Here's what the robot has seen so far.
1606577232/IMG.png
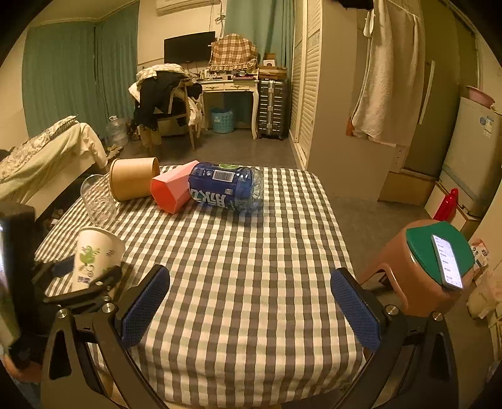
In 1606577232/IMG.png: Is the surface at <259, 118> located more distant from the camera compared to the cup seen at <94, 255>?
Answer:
yes
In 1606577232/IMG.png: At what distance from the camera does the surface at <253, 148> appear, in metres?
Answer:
1.92
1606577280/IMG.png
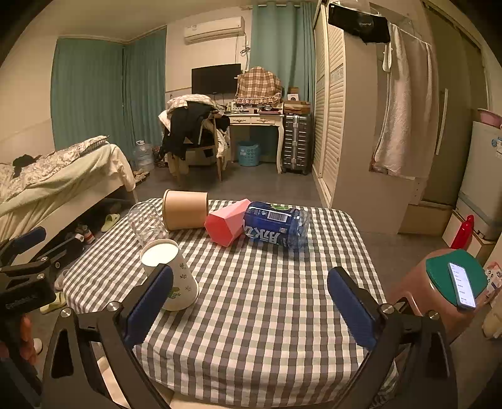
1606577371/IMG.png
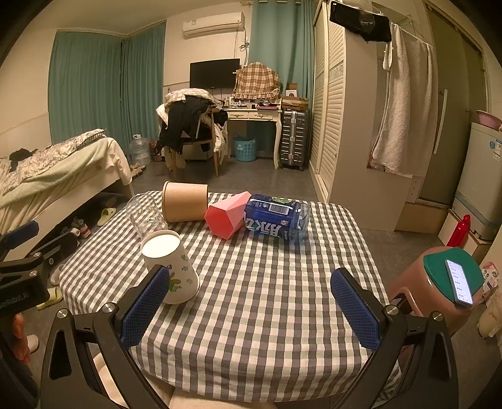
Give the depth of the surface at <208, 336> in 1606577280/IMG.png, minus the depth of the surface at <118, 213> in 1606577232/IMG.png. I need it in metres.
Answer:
-0.11
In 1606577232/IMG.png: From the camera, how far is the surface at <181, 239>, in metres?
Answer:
0.26
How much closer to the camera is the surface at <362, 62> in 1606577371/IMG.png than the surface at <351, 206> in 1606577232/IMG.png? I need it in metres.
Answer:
0.48
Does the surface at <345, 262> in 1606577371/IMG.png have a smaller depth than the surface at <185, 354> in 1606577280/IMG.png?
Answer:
no
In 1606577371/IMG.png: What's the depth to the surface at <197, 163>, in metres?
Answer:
2.37
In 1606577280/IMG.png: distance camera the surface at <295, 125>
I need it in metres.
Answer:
1.97
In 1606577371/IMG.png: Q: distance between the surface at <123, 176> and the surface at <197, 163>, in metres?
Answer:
1.14
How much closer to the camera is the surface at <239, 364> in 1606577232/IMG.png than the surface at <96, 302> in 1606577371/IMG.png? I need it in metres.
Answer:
0.06
